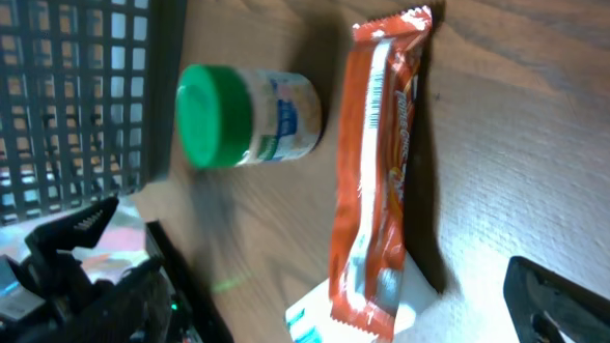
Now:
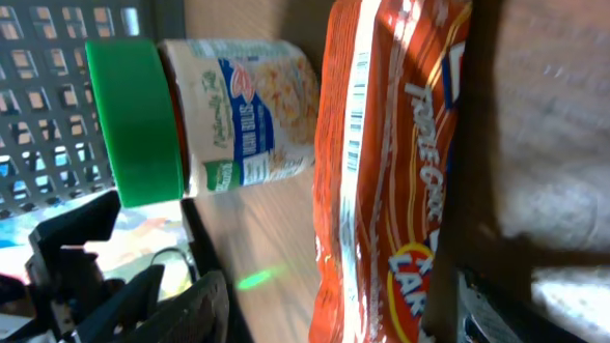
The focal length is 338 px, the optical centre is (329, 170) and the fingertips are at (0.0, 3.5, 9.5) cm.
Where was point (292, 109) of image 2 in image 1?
[306, 111]
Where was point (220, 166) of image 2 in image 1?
[270, 139]
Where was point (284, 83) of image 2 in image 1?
[302, 96]
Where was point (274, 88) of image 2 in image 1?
[298, 98]
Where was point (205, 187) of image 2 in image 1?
[256, 155]
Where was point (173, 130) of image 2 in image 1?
[250, 114]
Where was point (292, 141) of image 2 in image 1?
[306, 130]
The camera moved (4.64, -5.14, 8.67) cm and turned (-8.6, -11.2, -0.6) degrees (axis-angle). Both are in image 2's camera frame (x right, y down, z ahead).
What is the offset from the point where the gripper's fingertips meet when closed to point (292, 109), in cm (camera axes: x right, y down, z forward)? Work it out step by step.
In image 1: (306, 111)
Lens distortion: small
With the camera's turn undone = (306, 111) rotated by (8.6, 11.2, 0.6) degrees = (374, 56)
Parallax in x = 374 - 292 = 82 px
Pixels from centre = 374 - 329 = 45 px
Depth = (focal length · move right - pixels from centre · move ahead) / parallax = (338 · 4.64 - 45 · 8.67) / 82 = (1568.32 - 390.15) / 82 = 1178.17 / 82 = 14.4 cm
Right of the camera = (x - centre x) · depth / focal length = (292 - 329) · 14.4 / 338 = -1.6 cm
Down from the camera = (y - centre y) · depth / focal length = (109 - 170) · 14.4 / 338 = -2.6 cm
From the fingertips = (right, down, depth) - fingertips = (-1.6, -2.6, 14.4) - (0.0, 3.5, 9.5) = (-1.6, -6.1, 4.9) cm
If I closed now, would that point be between the fingertips? no
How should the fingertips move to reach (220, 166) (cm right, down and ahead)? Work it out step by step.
In image 1: (270, 139)
Lens distortion: small
With the camera's turn undone = (270, 139) rotated by (8.6, 11.2, 0.6) degrees = (337, 87)
Parallax in x = 337 - 220 = 117 px
Pixels from centre = 337 - 329 = 8 px
Depth = (focal length · move right - pixels from centre · move ahead) / parallax = (338 · 4.64 - 8 · 8.67) / 117 = (1568.32 - 69.36) / 117 = 1498.96 / 117 = 12.8 cm
Right of the camera = (x - centre x) · depth / focal length = (220 - 329) · 12.8 / 338 = -4.1 cm
Down from the camera = (y - centre y) · depth / focal length = (166 - 170) · 12.8 / 338 = -0.2 cm
From the fingertips = (right, down, depth) - fingertips = (-4.1, -0.2, 12.8) - (0.0, 3.5, 9.5) = (-4.1, -3.7, 3.3) cm
If I closed now, would that point be between the fingertips? no
